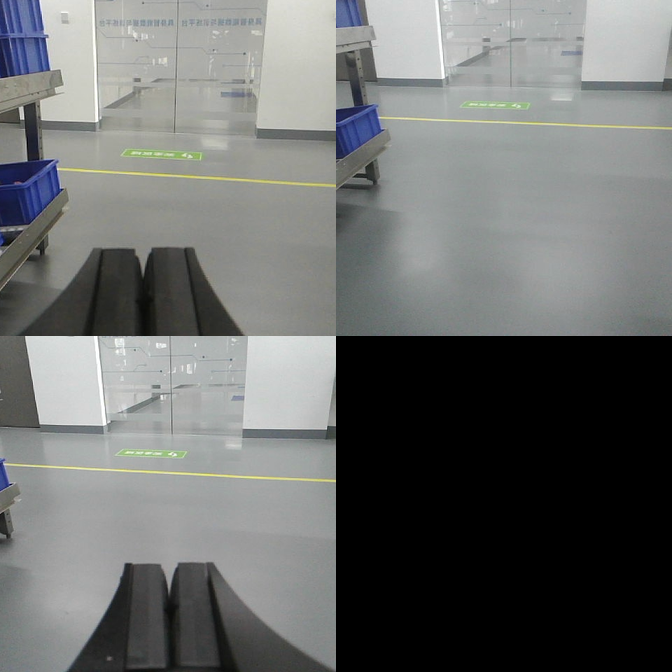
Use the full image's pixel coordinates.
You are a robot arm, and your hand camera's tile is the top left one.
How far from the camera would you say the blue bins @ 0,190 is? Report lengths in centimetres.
150.3cm

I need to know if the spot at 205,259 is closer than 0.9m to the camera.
no

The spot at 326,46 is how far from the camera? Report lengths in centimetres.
419.8cm

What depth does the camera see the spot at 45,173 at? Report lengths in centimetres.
169.5cm

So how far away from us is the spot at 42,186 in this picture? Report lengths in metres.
1.694m

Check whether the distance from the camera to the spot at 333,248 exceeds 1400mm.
yes

